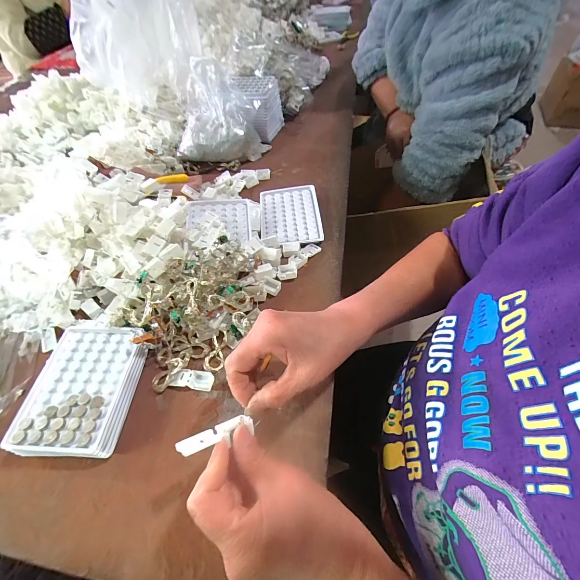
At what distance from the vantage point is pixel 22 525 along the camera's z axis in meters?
0.270

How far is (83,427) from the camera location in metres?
0.287

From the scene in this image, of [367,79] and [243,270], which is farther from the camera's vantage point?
[367,79]

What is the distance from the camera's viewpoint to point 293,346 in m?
0.231

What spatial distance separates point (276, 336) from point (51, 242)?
0.356 meters

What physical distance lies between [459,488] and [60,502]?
342mm

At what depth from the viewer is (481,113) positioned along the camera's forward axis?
0.587m

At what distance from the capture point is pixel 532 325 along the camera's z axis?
7.23 inches

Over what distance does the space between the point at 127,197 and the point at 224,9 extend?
0.930 m

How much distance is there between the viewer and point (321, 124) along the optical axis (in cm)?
67.4

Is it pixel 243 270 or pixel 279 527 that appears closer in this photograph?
pixel 279 527

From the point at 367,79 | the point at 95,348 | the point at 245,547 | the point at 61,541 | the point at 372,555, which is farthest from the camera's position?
the point at 367,79

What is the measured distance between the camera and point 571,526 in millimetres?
133

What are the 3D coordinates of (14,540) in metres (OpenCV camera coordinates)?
(-0.243, 0.221, 0.263)

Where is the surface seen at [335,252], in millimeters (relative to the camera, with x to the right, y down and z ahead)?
(67, -55, 443)

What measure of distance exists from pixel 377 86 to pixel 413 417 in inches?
33.97

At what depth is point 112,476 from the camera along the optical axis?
0.287m

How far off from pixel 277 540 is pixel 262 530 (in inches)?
0.40

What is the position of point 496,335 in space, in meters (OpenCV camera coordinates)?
(0.147, 0.032, 0.212)

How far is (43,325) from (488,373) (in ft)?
1.603

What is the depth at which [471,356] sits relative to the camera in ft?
0.734

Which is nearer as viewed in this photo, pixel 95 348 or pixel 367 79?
pixel 95 348

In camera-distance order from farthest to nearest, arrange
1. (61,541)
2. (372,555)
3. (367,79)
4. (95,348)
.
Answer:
(367,79)
(95,348)
(61,541)
(372,555)
